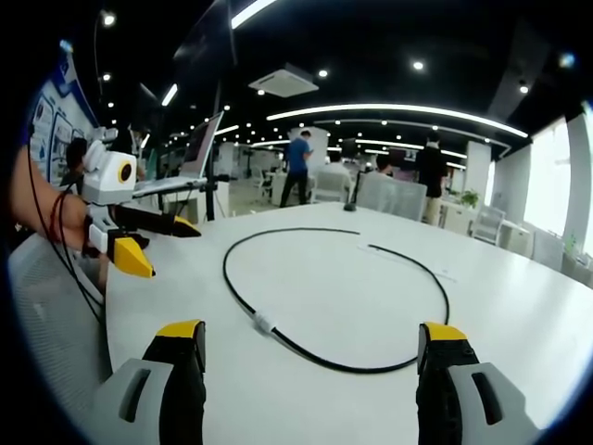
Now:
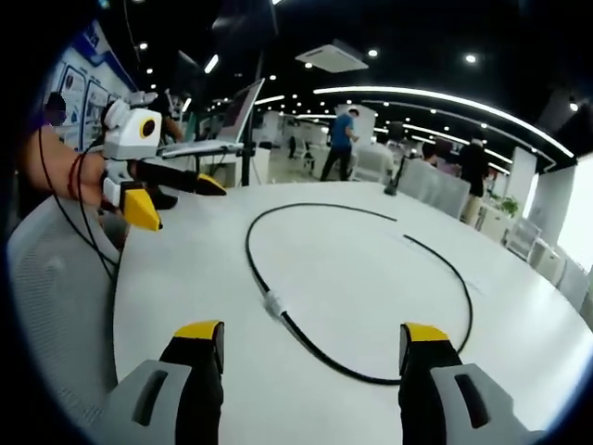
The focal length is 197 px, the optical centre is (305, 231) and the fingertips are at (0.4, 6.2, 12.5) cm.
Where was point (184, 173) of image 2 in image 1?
[162, 217]
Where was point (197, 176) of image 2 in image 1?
[174, 219]
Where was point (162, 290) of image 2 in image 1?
[152, 326]
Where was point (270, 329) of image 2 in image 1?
[263, 345]
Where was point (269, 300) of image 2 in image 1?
[257, 320]
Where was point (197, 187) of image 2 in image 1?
[174, 230]
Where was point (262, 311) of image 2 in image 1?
[251, 331]
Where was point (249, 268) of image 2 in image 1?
[232, 295]
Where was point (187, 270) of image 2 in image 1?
[172, 304]
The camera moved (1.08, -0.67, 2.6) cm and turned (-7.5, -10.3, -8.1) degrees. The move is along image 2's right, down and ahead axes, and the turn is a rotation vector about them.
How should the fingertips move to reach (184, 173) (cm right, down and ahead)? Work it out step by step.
In image 1: (162, 217)
Lens distortion: too large to triangulate
Estimated depth: about 22.9 cm
Right of the camera: about -16.8 cm
Down from the camera: about -8.0 cm
Offset = (right, down, depth) - fingertips = (-16.8, -8.0, 22.9) - (0.4, 6.2, 12.5) = (-17.2, -14.2, 10.4) cm
Is that point where the fingertips would close? no
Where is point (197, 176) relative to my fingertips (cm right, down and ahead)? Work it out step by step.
In image 1: (174, 219)
Lens distortion: too large to triangulate
Estimated depth: about 23.7 cm
Right of the camera: about -15.0 cm
Down from the camera: about -7.6 cm
Offset = (right, down, depth) - fingertips = (-15.0, -7.6, 23.7) - (0.4, 6.2, 12.5) = (-15.4, -13.8, 11.2) cm
Is that point where the fingertips would close? no
